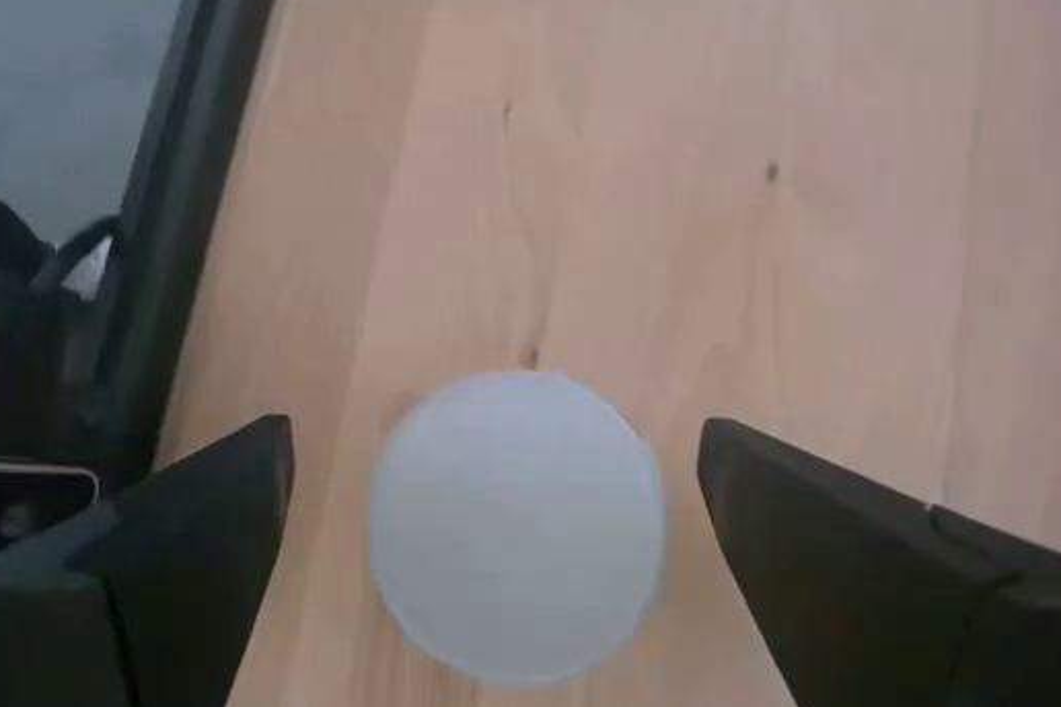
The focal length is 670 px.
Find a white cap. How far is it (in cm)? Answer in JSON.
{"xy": [521, 523], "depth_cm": 10.0}
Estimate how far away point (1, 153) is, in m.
0.884
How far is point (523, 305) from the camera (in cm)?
17.1
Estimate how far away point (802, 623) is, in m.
0.082
